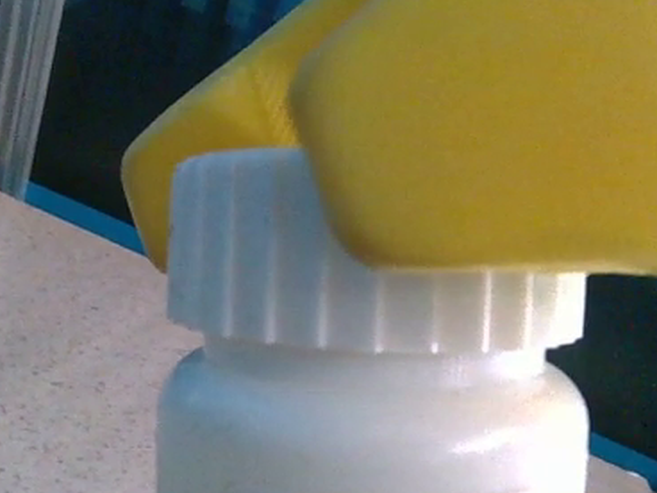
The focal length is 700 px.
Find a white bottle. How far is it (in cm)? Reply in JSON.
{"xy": [366, 456], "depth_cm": 5.4}
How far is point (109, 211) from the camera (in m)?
0.711
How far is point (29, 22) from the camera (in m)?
0.637
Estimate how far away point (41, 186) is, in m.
0.718
